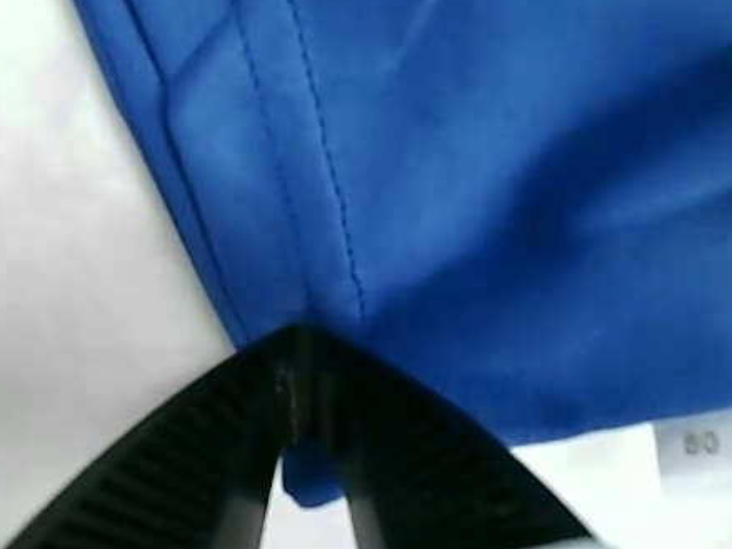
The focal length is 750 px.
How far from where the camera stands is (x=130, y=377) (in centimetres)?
13.9

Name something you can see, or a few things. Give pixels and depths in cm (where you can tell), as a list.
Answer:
- small white label [701,441]
- double-stitched hem [247,100]: 12.8 cm

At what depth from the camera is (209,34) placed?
0.409 ft

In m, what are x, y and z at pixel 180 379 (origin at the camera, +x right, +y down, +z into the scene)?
(-0.035, 0.020, 0.142)

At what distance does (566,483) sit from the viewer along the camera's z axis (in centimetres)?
14.3

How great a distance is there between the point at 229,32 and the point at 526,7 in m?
0.05

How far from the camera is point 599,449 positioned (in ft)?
0.46

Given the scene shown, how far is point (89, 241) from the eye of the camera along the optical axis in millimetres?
134

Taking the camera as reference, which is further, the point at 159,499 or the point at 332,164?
the point at 332,164

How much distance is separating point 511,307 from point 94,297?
0.250 ft

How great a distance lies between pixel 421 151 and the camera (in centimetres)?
13.2

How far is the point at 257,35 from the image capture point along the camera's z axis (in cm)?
12.6

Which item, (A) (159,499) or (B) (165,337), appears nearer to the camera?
(A) (159,499)

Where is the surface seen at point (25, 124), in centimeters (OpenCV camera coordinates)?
(-5.9, -2.6, 12.8)

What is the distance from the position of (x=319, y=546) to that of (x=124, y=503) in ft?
0.23

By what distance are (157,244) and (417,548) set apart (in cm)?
7.5

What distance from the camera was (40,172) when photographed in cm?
13.1
